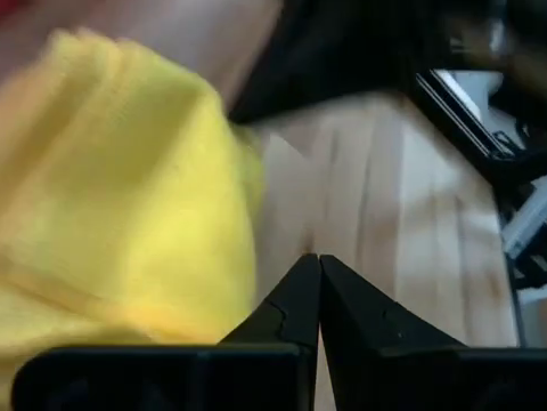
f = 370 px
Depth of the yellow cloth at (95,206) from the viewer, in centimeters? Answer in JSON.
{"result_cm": 13.1}

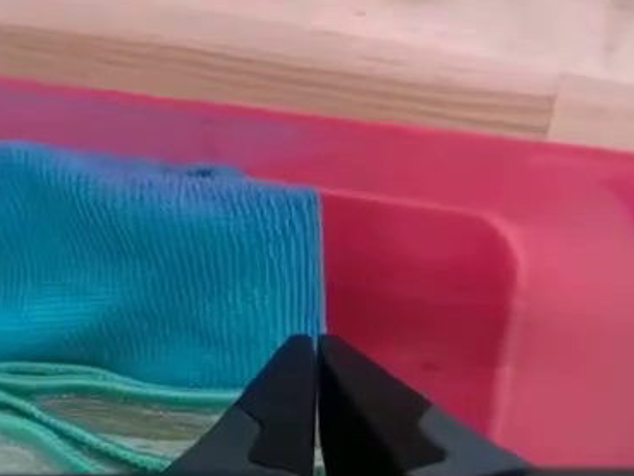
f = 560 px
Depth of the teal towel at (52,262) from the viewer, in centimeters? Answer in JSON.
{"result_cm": 12.7}

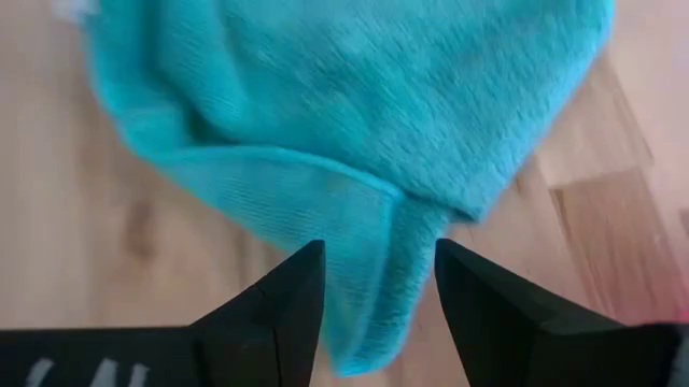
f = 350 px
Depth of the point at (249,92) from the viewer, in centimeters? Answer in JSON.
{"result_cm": 17.8}

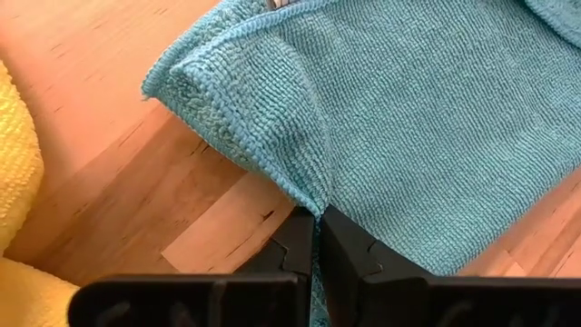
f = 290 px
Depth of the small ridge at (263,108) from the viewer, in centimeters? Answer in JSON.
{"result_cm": 10.2}

